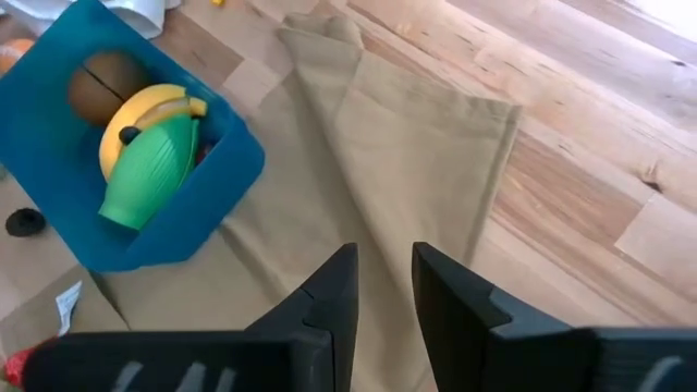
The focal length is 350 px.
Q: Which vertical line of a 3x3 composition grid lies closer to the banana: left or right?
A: left
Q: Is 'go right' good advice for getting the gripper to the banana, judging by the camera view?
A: no
